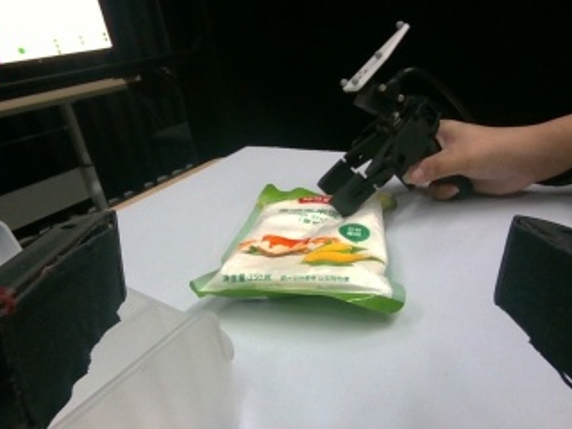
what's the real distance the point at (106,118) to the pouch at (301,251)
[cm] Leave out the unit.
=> 218.4
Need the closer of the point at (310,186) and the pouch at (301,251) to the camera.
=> pouch at (301,251)
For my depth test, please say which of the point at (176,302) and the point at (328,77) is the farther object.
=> point at (328,77)
